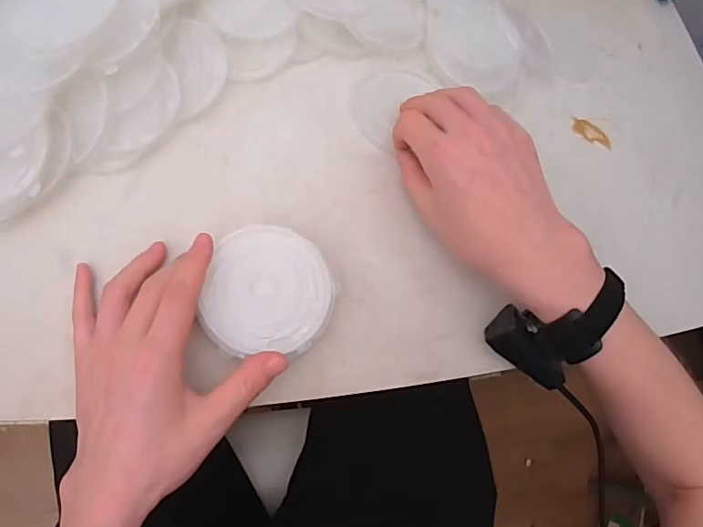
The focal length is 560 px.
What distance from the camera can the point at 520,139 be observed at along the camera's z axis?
37.8cm

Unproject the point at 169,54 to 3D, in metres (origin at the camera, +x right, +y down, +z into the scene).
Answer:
(-0.139, -0.163, 0.395)

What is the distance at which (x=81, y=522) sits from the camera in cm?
29.0

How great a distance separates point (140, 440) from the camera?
0.970ft

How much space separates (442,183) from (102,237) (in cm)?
24.4

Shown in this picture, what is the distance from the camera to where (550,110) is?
0.501 meters

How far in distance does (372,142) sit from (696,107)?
0.436 metres

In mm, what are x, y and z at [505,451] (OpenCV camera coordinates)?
(346, 412, 1159)

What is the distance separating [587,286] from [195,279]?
0.257 m

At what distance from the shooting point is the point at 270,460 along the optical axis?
24.64 inches

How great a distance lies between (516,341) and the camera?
0.390m

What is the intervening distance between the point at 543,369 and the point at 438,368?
0.080 metres

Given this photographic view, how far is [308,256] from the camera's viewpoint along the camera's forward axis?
0.371 m

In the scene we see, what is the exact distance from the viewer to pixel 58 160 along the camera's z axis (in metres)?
0.358

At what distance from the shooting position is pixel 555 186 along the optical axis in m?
0.482

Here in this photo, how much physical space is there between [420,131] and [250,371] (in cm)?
20.1

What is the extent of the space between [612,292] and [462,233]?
4.57 inches

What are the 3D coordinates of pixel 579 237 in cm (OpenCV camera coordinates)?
(15.7, -1.7, 36.1)
